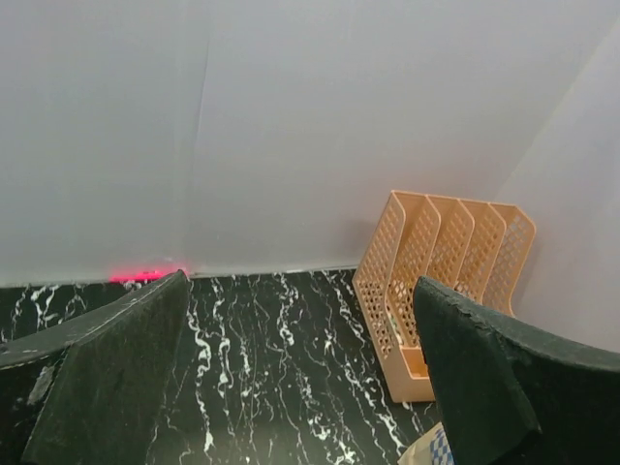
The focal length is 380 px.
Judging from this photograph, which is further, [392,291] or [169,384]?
[392,291]

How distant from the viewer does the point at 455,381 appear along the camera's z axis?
107 millimetres

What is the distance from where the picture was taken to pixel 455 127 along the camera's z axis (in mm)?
834

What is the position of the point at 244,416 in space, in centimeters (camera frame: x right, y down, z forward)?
(-9.9, 30.5, 63.8)

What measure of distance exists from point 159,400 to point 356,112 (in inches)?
27.51

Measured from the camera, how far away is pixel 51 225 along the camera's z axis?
69.4cm

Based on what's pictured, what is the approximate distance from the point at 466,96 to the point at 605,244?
0.410 metres

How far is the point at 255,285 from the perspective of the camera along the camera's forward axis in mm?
870

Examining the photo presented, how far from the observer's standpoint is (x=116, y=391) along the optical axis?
94mm

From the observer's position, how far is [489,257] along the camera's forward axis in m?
0.860

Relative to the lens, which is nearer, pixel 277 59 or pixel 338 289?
pixel 277 59

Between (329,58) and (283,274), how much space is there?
486mm

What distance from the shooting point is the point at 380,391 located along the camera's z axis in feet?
2.398

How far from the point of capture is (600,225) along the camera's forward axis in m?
0.764

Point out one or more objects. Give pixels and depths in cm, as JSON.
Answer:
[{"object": "peach-orange slotted organizer", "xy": [450, 246], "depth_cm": 84.6}]

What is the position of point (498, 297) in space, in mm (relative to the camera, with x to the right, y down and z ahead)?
(466, 150, 900)

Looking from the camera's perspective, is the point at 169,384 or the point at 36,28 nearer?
the point at 36,28

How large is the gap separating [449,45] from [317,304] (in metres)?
0.591
